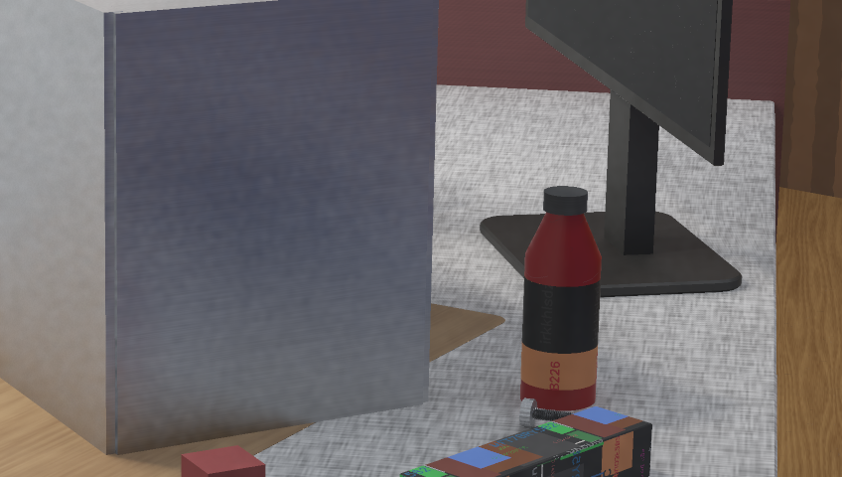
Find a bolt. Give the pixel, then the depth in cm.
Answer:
[535,413], 190.5 cm

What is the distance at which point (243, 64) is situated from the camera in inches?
71.45

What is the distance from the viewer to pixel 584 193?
1.93 m

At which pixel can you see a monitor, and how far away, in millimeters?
(649, 88), 2179 millimeters

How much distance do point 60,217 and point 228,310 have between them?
12.7 centimetres

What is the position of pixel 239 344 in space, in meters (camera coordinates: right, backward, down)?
(-0.119, -1.864, 0.069)

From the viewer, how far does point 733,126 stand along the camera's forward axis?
9.173ft

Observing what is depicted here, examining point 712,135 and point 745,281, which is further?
point 745,281

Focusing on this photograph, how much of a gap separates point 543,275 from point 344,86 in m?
0.19

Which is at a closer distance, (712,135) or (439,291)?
(712,135)

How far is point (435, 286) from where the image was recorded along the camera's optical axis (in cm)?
223.0

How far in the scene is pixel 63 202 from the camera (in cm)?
185.1

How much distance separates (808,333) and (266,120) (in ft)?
10.07

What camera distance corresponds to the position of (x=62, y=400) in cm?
189.1

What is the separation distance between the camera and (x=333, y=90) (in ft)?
6.08

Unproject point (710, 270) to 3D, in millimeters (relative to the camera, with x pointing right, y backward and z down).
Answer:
(230, -2257, 26)

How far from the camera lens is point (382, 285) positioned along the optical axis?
191.0 centimetres

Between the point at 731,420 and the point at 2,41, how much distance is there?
1.825ft
